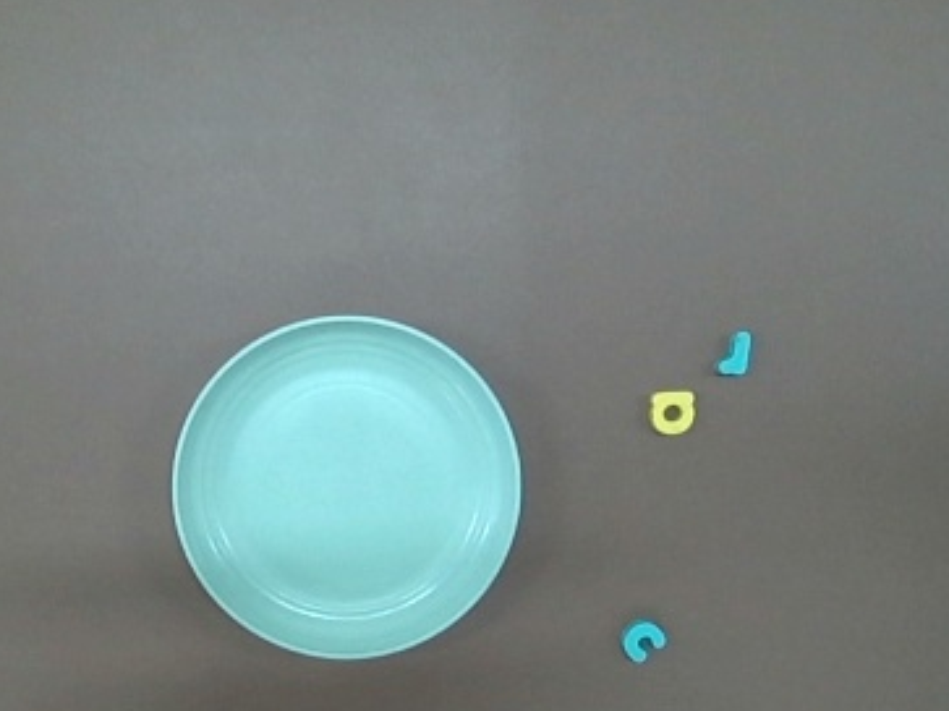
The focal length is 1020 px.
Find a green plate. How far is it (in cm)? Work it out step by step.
Location: (349, 458)
Opposite edges: (173, 487), (518, 487)
Size in the image = 518 - 173 = 345 px
Real size ~ 19.6 cm
Depth = focal length * real size / size in the image = 1020 * 19.6 / 345 = 57.9 cm
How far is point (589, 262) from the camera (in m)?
0.579
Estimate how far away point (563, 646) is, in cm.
61.7
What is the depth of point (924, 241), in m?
0.579
